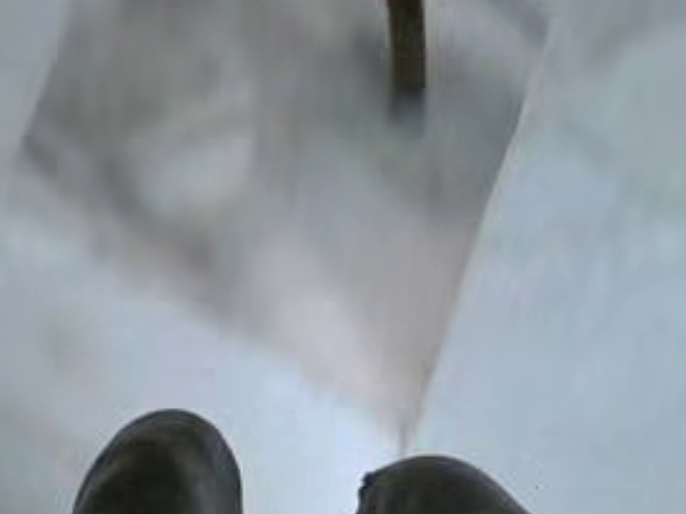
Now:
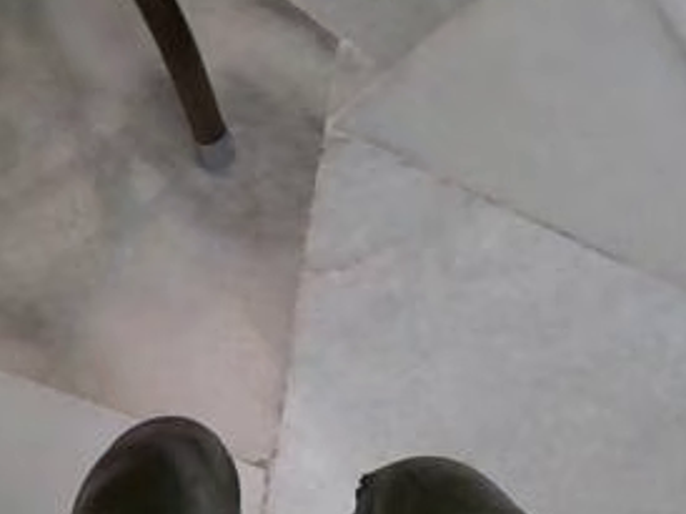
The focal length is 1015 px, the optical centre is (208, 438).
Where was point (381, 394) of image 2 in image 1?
[531, 379]
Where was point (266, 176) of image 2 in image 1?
[454, 146]
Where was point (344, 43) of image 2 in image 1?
[555, 28]
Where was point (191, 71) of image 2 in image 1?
[411, 21]
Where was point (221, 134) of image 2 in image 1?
[421, 95]
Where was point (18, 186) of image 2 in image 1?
[210, 115]
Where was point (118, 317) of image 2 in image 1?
[286, 258]
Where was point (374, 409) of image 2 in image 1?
[521, 392]
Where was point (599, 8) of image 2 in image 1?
out of view
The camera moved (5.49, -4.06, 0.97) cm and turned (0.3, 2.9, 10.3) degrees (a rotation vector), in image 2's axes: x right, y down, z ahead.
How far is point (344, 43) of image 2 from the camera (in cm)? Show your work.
Match in image 1: (555, 28)
Lens distortion: small
Without the rotation = (555, 28) rotated by (-0.3, -2.9, -10.3) degrees = (422, -10)
Disparity in x = 422 - 344 = 78 px
Pixels from centre = 422 - 208 = 214 px
Depth = (focal length * move right - pixels from centre * move ahead) / disparity = (1015 * 5.49 - 214 * 0.97) / 78 = (5572.35 - 207.58) / 78 = 5364.77 / 78 = 68.8 cm
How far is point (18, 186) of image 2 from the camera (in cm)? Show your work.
Match in image 1: (210, 115)
Lens distortion: small
Without the rotation = (210, 115) rotated by (-0.3, -2.9, -10.3) degrees = (101, 129)
Disparity in x = 101 - 18 = 83 px
Pixels from centre = 101 - 208 = -107 px
Depth = (focal length * move right - pixels from centre * move ahead) / disparity = (1015 * 5.49 - (-107) * 0.97) / 83 = (5572.35 - (-103.79)) / 83 = 5676.14 / 83 = 68.4 cm
